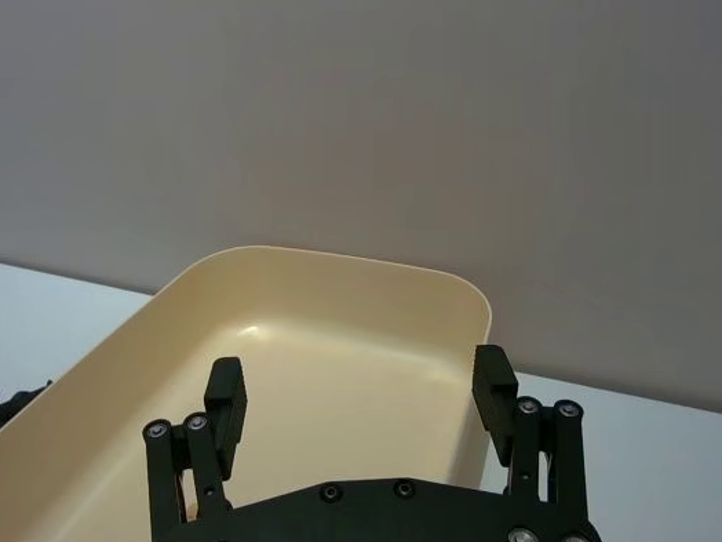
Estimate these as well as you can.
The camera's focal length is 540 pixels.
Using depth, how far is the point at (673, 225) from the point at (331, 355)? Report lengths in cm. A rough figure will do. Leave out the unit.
27
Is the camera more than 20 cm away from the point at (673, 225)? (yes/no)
Yes.
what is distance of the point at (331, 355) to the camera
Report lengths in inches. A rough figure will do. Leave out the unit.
18
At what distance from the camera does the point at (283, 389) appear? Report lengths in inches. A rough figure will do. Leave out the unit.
17
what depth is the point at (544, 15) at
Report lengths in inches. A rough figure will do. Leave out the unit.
12
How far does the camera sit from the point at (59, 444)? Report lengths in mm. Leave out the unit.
354
